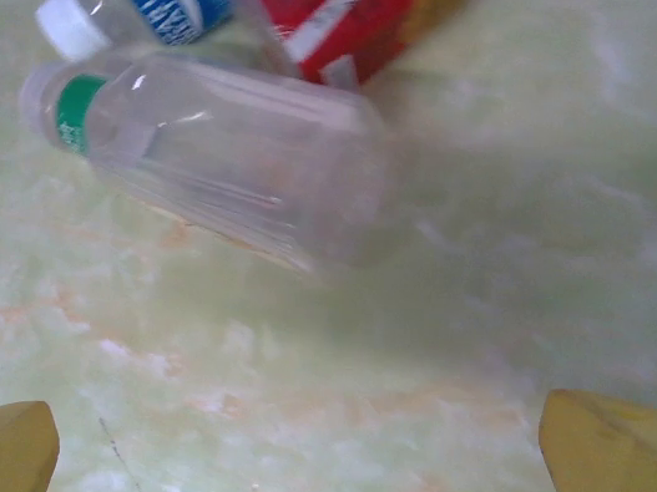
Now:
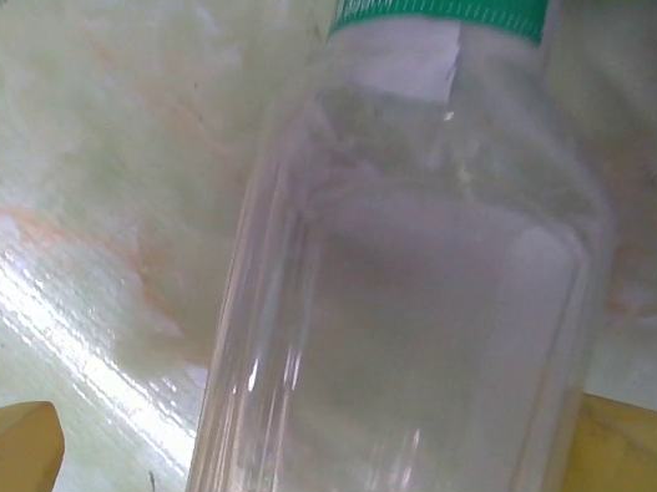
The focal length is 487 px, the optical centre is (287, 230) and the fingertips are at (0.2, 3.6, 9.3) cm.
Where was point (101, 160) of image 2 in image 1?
[31, 264]
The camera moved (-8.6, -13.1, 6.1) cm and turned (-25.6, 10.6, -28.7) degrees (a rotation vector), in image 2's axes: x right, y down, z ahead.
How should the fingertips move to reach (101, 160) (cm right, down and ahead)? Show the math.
Same point in image 1: (31, 264)
Lens distortion: small
Corrected for the turn = (31, 264) rotated by (25.6, -10.6, 28.7) degrees = (-63, -165)
Parallax in y = -165 - 160 = -325 px
Pixels from centre = -165 - 230 = -395 px
Depth = (focal length · move down - pixels from centre · move ahead) / parallax = (487 · (-13.1) - (-395) · 6.1) / (-325) = (-6379.7 - (-2409.5)) / (-325) = -3970.2 / (-325) = 12.2 cm
Right of the camera = (x - centre x) · depth / focal length = (101 - 287) · 12.2 / 487 = -4.7 cm
Down from the camera = (y - centre y) · depth / focal length = (160 - 230) · 12.2 / 487 = -1.8 cm
Offset = (right, down, depth) - fingertips = (-4.7, -1.8, 12.2) - (0.2, 3.6, 9.3) = (-4.9, -5.4, 2.9) cm
Would the fingertips close on that exact spot? no
